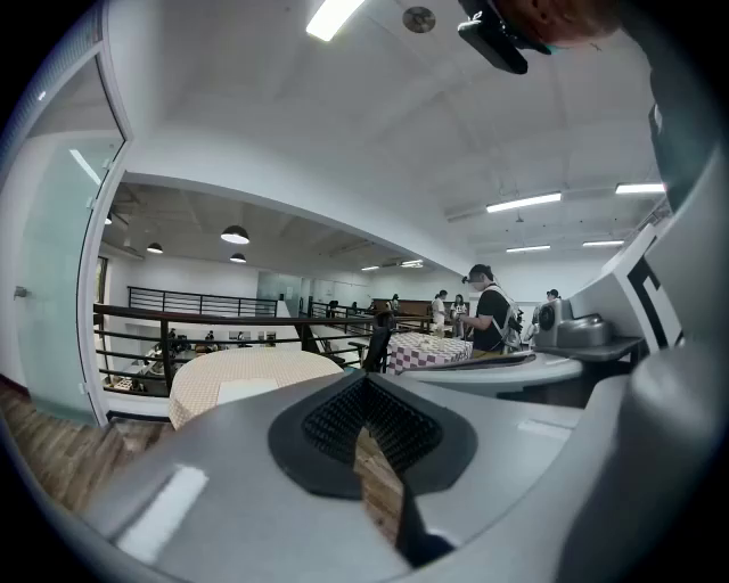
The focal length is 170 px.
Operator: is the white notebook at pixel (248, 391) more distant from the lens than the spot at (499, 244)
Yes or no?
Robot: no
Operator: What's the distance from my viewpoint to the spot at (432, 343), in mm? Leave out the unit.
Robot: 1909
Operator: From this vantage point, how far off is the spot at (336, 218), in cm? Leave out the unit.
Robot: 204.7
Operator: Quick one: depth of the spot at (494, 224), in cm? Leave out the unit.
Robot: 408.3
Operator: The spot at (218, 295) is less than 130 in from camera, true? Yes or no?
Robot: no
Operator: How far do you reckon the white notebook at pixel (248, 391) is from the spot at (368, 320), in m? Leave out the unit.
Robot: 1.841
